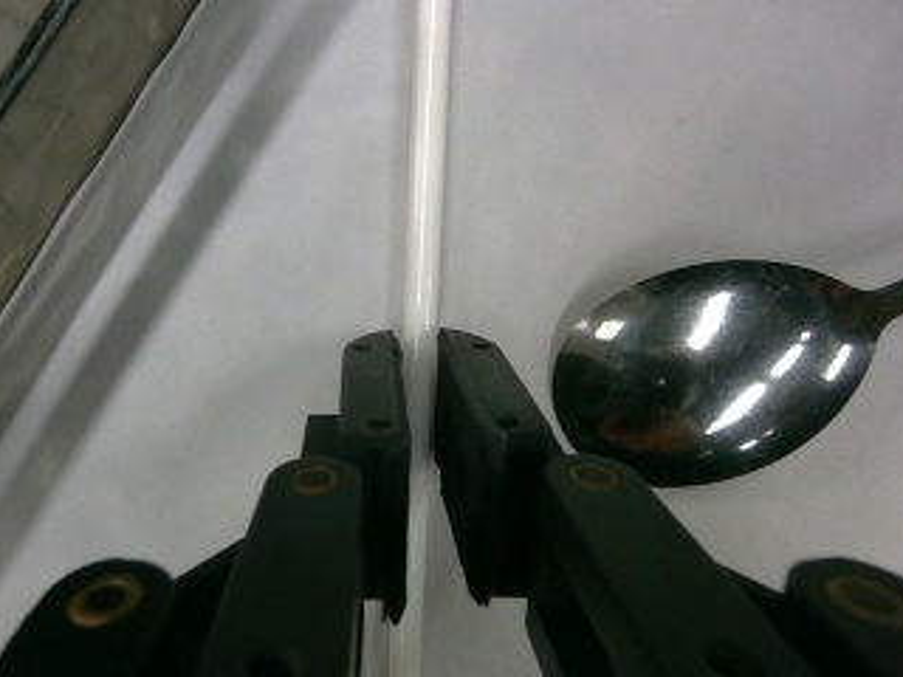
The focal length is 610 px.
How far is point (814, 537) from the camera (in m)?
0.112
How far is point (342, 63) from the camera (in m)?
0.115
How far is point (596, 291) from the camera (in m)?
0.115
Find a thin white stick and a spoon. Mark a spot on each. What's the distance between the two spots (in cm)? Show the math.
Thin white stick: pixel (430, 66), depth ≈ 11.6 cm
Spoon: pixel (709, 368), depth ≈ 10.5 cm
Difference across the image ≈ 7.4 cm
Depth difference = 11.6 - 10.5 = 1.1 cm
Total distance = √(difference across the image² + depth difference²) = √(7.4² + 1.1²) = 7.5 cm
